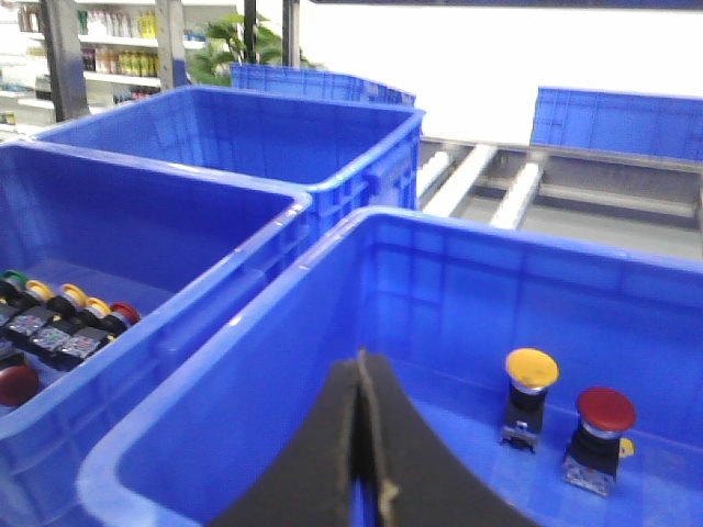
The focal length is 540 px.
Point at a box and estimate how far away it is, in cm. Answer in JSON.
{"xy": [345, 153], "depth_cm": 82.2}
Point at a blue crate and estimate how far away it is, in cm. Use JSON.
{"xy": [443, 295], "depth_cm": 47.5}
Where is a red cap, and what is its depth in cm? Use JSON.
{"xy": [604, 406], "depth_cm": 38.3}
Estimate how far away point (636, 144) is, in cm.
130.0
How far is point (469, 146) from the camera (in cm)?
109.2
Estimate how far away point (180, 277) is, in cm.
61.7
